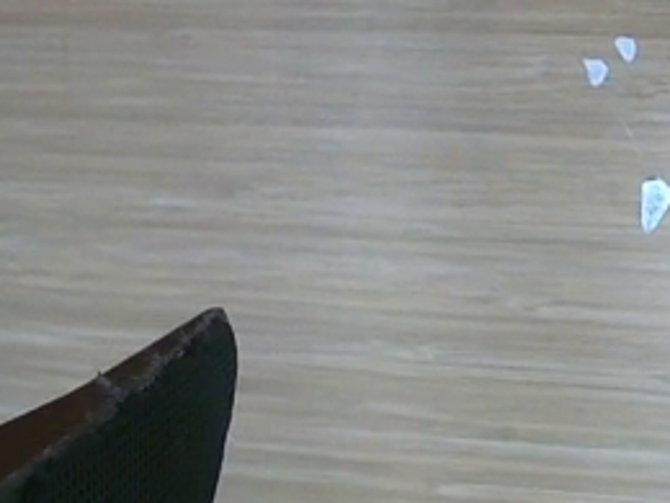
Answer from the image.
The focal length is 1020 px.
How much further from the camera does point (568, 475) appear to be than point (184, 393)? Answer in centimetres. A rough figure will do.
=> 19
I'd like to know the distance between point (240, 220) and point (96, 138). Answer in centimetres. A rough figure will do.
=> 5
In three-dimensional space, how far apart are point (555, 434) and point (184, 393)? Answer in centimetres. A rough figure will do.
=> 21
